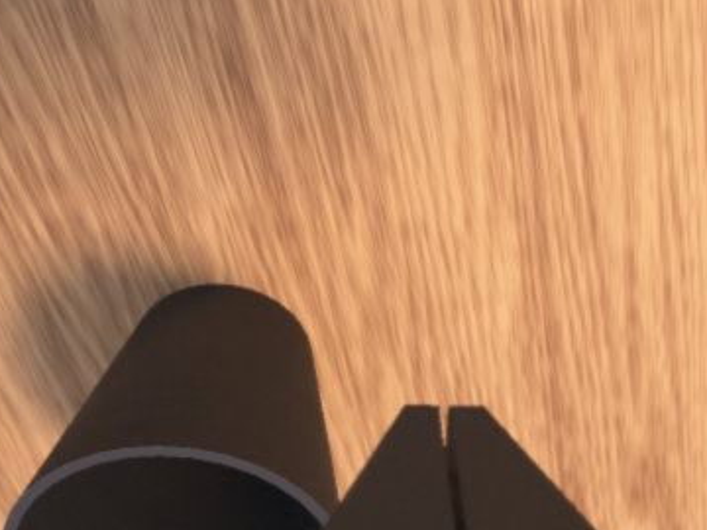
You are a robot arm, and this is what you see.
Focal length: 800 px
Q1. In this picture, how far from the camera is point column 162, row 295 (cm)? A rough figure will do. Return JSON.
A1. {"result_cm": 26}

Q2. Of point column 380, row 99 and the cup at column 179, row 523, which is a longer way from the camera? Return JSON.
A2. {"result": "cup at column 179, row 523"}

Q3. What is the distance between the camera and point column 205, row 519 (cm)? A rough figure will do. Return JSON.
A3. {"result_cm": 26}

